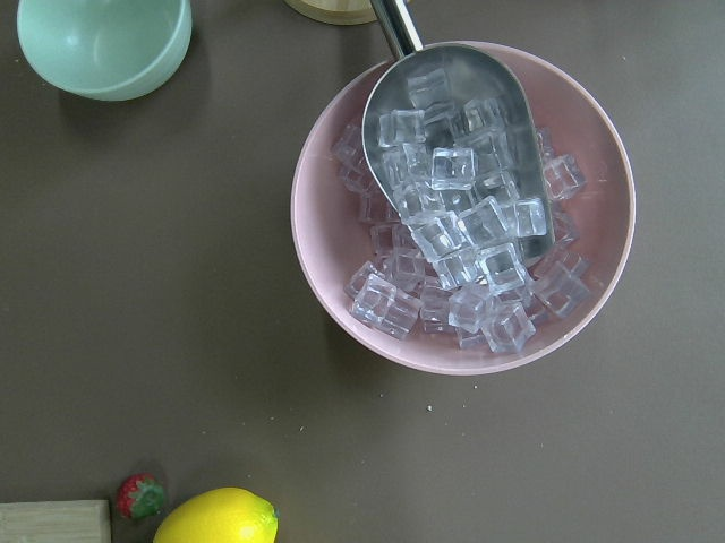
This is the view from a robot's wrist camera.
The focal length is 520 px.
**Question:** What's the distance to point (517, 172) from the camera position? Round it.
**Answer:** Around 32 centimetres

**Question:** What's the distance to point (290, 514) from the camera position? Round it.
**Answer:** Around 39 centimetres

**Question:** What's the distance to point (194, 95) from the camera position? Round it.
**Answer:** Around 44 centimetres

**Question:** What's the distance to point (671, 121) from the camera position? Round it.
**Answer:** Around 39 centimetres

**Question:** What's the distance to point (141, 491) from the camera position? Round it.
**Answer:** Around 38 centimetres

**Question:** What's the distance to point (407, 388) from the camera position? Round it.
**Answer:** Around 39 centimetres

